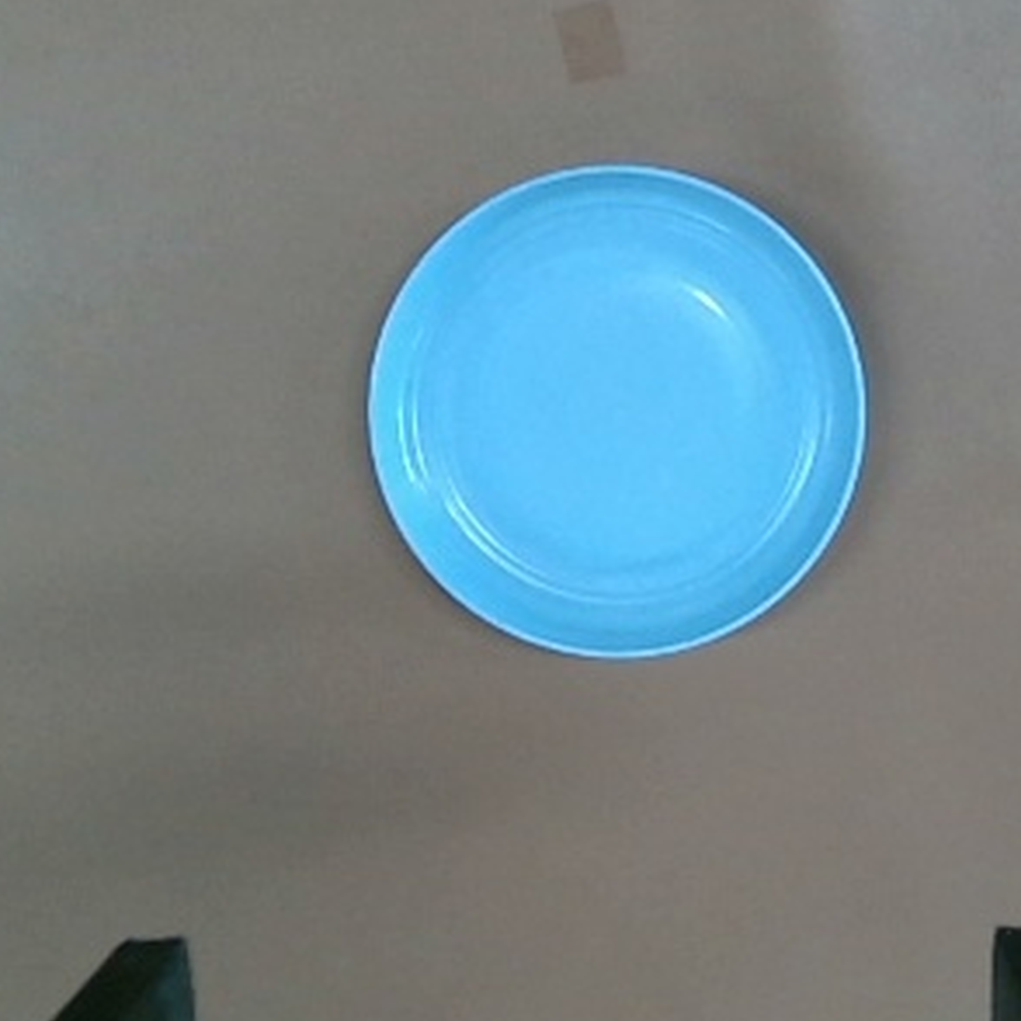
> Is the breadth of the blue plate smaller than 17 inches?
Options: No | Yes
Yes
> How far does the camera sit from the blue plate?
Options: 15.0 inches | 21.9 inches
21.9 inches
